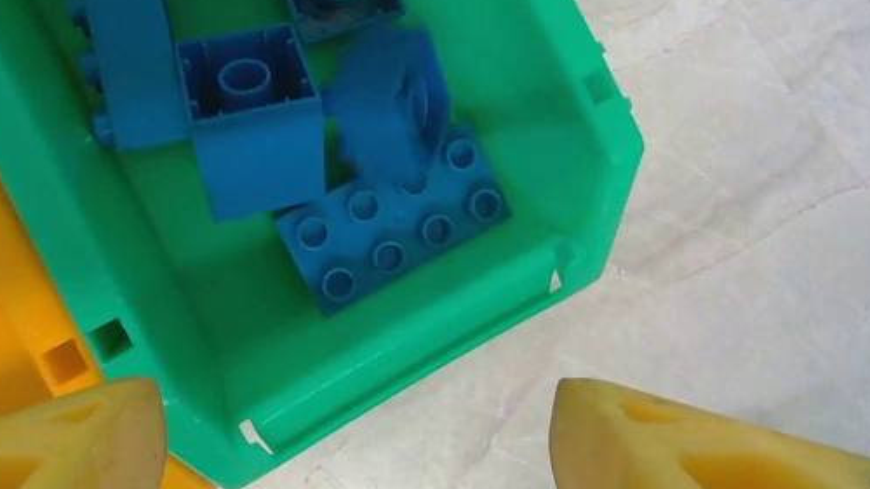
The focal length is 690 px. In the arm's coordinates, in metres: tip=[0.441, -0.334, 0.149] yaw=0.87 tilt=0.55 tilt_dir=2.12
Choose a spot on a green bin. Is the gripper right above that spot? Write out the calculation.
Green bin: pixel (538, 33)
Going straight down, the gripper lands at: (282, 298)
Error right in the image ≈ 0.050 m
Error up in the image ≈ 0.066 m
Image right, in the arm's axes = (cos(yaw), sin(yaw)) = (cos(0.87), sin(0.87)) = (0.645, 0.764)
Image up, in the arm's axes = (-sin(yaw), cos(yaw)) = (-0.764, 0.645)
Move = error right × image right + error up × image up = 0.050 × (0.645, 0.764) + 0.066 × (-0.764, 0.645) = (-0.018, 0.081) m
Goal = tip + move = (0.441, -0.334) + (-0.018, 0.081) = (0.423, -0.253) m
Distance to move = √((-0.018)² + 0.081²) = 0.083 m
Lined up (within 0.02 m)? 0.083 ≥ 0.02, so no
